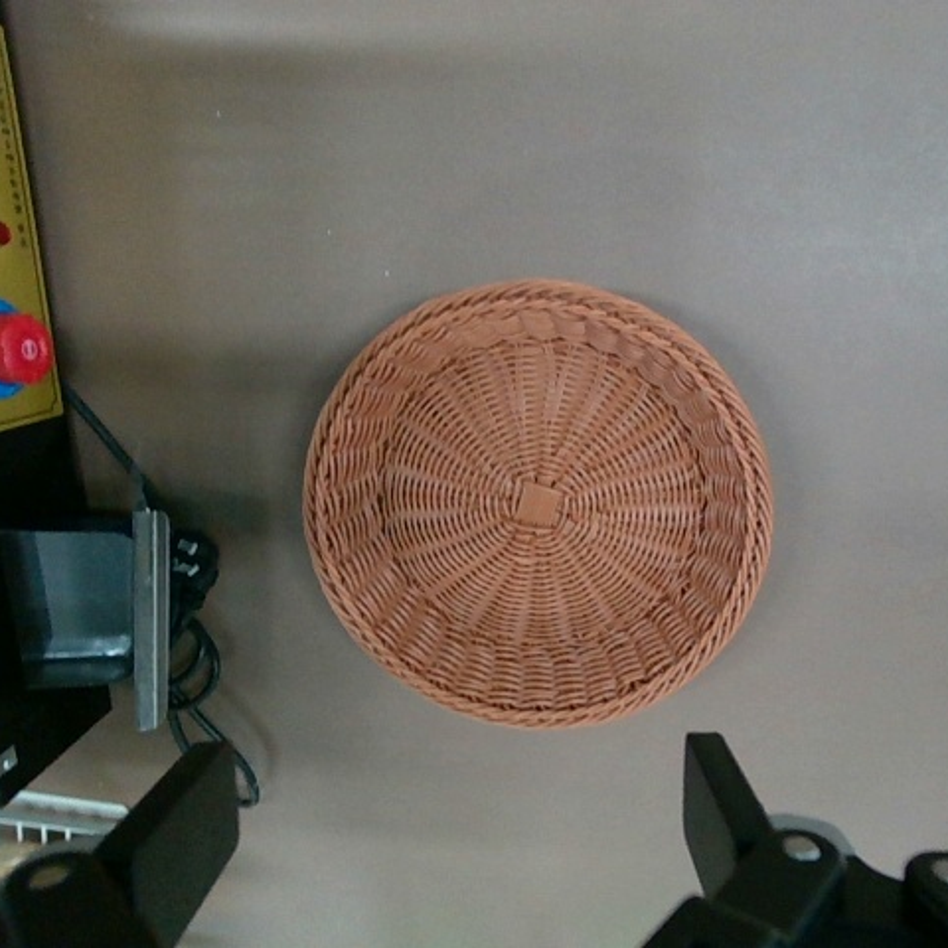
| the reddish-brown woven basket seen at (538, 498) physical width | 29 centimetres |
